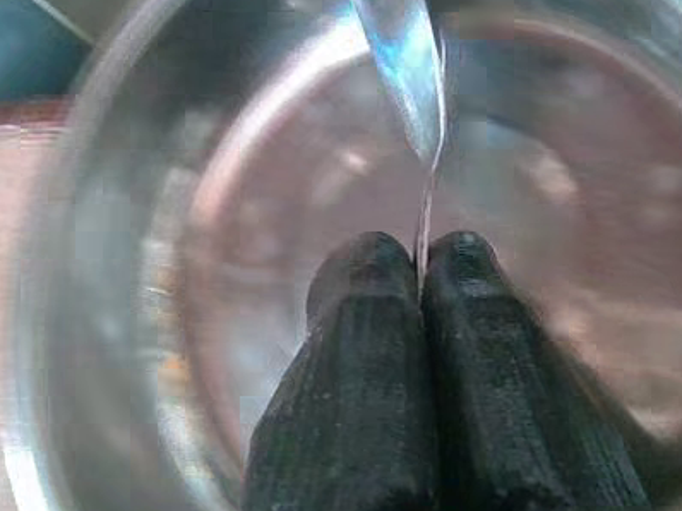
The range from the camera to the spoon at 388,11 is 11.8 cm.
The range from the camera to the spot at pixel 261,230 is 15.6 cm.
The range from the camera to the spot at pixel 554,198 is 13.6 cm.
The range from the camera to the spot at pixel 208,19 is 14.5 cm.
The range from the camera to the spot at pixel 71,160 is 14.3 cm.
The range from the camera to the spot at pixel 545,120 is 14.2 cm.
